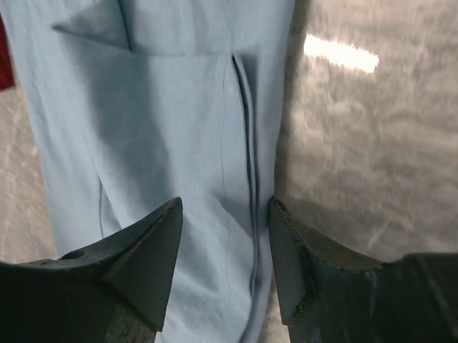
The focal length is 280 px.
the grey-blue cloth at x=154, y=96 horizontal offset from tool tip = 4.2 centimeters to the left
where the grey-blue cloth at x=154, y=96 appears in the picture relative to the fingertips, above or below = above
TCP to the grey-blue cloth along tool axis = 5.7 centimeters
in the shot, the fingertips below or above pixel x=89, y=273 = above
